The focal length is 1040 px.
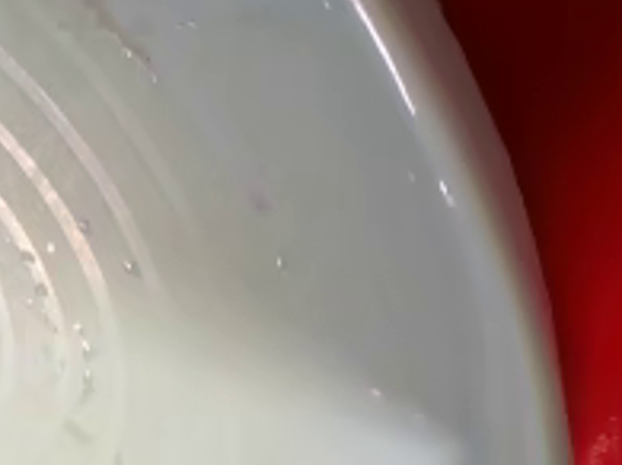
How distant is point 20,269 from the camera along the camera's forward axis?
0.393ft

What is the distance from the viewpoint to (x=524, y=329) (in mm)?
96

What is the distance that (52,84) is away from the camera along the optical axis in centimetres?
10.4

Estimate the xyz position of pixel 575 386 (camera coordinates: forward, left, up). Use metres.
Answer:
(0.101, -0.026, -0.016)

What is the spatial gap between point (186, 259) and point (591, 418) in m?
0.043

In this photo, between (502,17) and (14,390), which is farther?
(14,390)

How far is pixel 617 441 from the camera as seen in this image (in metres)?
0.103

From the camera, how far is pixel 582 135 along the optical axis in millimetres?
86

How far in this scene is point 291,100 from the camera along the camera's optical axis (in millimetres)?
93

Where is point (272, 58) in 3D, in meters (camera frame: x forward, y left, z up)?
(0.092, 0.003, 0.015)

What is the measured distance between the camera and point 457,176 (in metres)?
0.090

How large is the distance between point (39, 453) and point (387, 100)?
7.0cm

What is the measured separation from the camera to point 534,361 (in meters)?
0.098

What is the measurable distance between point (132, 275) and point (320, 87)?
33 mm

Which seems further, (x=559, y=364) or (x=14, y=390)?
(x=14, y=390)

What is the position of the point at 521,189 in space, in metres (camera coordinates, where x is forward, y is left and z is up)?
(0.092, -0.019, 0.004)

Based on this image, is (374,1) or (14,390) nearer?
(374,1)

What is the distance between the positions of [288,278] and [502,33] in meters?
0.033

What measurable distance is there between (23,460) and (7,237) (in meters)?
0.033

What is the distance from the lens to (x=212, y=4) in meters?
0.092
